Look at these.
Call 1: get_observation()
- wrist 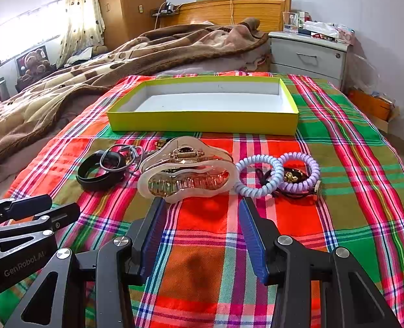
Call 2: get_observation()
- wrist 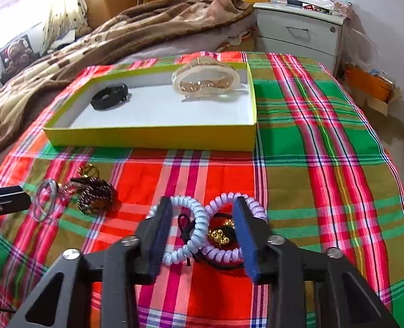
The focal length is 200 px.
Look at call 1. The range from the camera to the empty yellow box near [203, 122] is 0.255 meters.
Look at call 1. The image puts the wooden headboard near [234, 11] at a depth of 1.178 meters.
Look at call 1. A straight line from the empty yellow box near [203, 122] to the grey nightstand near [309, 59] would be 0.816 meters long.
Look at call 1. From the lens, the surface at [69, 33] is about 1.627 meters away.
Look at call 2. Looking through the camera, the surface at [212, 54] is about 0.360 meters away.
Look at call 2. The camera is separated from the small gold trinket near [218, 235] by 0.129 meters.
